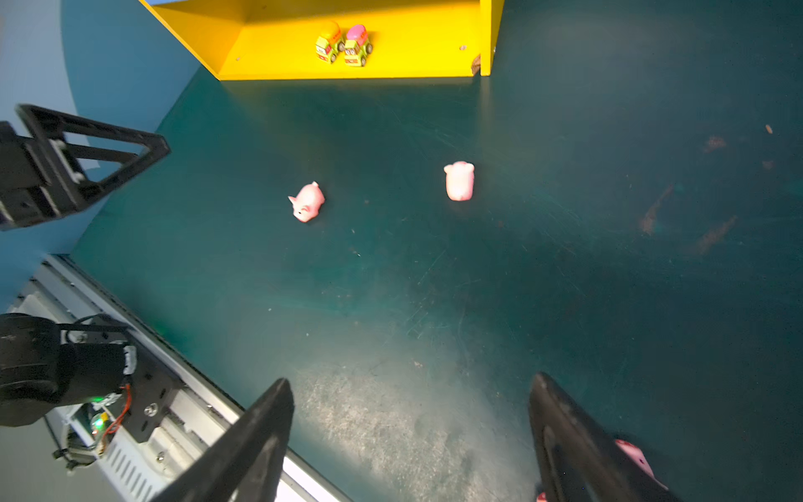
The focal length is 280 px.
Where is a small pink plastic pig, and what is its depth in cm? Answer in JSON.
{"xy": [308, 201], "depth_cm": 35.9}
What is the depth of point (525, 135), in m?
0.34
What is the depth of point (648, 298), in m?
0.25
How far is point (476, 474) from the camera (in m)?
0.24
